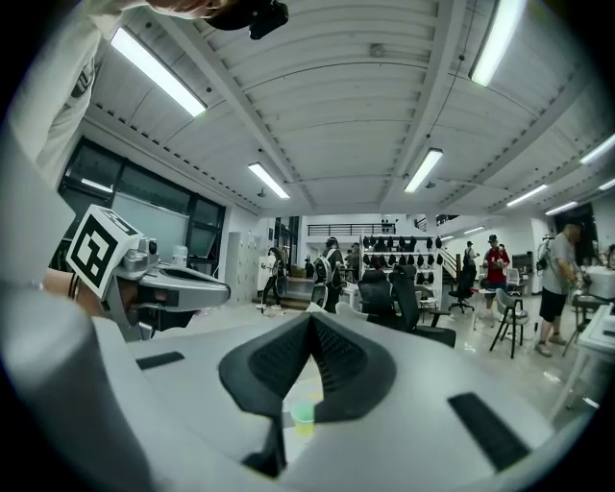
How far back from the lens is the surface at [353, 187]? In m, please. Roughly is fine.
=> 3.10 m
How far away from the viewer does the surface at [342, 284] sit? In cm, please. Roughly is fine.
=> 234 cm
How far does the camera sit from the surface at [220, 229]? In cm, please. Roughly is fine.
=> 337 cm
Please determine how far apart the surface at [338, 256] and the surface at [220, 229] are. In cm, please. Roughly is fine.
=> 307 cm
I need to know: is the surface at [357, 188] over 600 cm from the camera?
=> Nope
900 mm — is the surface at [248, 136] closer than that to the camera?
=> Nope
